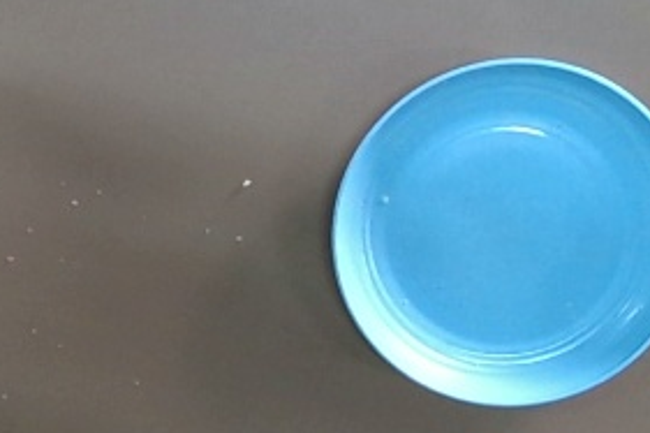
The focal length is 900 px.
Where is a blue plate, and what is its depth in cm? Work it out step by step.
Position in the image: (512, 241)
Opposite edges: (514, 61), (514, 404)
Apparent span = 404 - 61 = 343 px
Physical span: about 19.5 cm
Depth = focal length * physical span / apparent span = 900 * 19.5 / 343 = 51.2 cm
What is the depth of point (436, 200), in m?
0.513
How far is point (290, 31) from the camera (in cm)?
50.7
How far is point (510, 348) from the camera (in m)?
0.524
